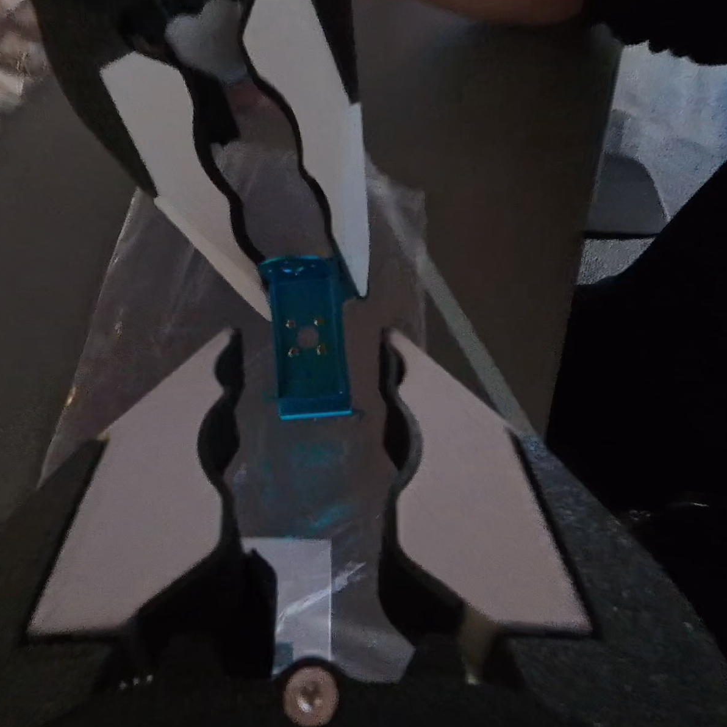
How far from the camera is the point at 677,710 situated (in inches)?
2.23

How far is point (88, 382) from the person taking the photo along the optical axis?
22.9 centimetres

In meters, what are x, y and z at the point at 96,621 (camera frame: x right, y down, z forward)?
(-0.034, 0.033, 0.058)

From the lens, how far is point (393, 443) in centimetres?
11.0

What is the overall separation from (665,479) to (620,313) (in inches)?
4.74

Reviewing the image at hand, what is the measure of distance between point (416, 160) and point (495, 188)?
0.180 ft

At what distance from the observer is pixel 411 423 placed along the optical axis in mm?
99

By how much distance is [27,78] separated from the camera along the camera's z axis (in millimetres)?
298

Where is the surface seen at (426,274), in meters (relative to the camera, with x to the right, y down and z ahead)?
(0.035, -0.052, 0.297)

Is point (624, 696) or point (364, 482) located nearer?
point (624, 696)

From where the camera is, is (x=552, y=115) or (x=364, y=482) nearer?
(x=364, y=482)

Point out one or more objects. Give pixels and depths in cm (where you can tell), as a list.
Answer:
- blue metal bracket (309,350): 16.2 cm
- clear plastic bag (151,363)

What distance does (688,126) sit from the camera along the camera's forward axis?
1669 mm

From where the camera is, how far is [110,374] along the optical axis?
9.17 inches

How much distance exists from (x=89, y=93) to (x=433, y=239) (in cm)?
20.3

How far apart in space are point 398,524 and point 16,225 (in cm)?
28.6

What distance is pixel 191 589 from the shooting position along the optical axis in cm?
6.4
